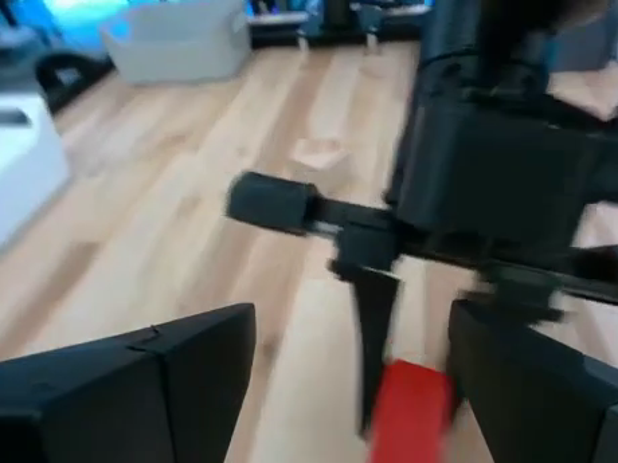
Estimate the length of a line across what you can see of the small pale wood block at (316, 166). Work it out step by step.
True size ≈ 5.2 cm
Edge pixels: (292, 166), (349, 166)
Size in the image = 349 - 292 = 57 px
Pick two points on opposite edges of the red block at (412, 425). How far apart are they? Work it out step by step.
True size ≈ 2.8 cm
Edge pixels: (372, 420), (444, 429)
Size in the image = √((444 - 372)² + (429 - 420)²) = 73 px
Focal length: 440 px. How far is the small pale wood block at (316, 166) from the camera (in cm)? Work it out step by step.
Distance from the camera = focal length · true size / size in the image = 440 · 5.2 / 57 = 40.1 cm
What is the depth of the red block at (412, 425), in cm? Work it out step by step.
Distance from the camera = focal length · true size / size in the image = 440 · 2.8 / 73 = 16.9 cm
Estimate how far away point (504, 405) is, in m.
0.081
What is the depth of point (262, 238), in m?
0.359
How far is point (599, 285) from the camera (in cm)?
15.9
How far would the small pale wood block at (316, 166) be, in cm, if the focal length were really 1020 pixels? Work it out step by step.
Distance from the camera = focal length · true size / size in the image = 1020 · 5.2 / 57 = 93.1 cm
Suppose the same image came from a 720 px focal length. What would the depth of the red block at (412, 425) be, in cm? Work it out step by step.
Distance from the camera = focal length · true size / size in the image = 720 · 2.8 / 73 = 27.6 cm
